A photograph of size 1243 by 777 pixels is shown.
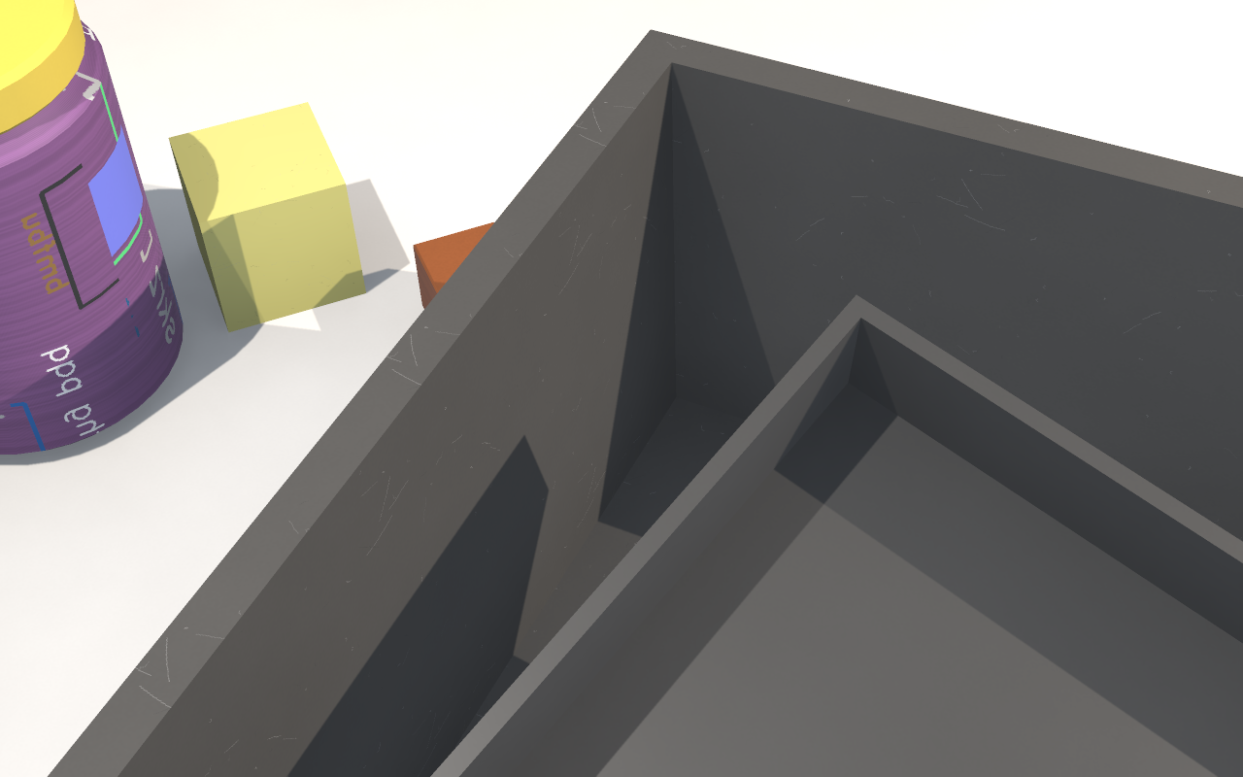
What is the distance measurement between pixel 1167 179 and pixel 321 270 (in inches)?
10.19

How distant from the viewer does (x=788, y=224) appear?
1.434 feet

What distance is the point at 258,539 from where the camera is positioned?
318 millimetres

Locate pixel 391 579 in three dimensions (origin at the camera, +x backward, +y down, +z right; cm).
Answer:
(-36.0, 4.0, -4.8)

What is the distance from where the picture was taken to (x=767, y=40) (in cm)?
63.1

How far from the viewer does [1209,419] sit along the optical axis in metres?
0.418

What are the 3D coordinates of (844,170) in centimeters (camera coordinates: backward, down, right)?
(-41.7, -5.3, 5.4)

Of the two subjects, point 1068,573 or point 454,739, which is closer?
point 1068,573

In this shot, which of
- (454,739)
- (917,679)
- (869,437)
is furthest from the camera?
(454,739)

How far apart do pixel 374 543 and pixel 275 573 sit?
0.037 m

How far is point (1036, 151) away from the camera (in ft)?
1.280

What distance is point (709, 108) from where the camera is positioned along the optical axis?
16.65 inches

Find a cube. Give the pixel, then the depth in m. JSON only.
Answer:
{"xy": [269, 216], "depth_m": 0.508}

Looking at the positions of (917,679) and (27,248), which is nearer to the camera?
(917,679)

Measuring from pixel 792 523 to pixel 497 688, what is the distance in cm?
10.6

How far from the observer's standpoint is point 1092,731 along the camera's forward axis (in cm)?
34.2

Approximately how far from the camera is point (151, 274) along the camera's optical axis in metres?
0.491

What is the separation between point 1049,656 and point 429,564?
13.2cm
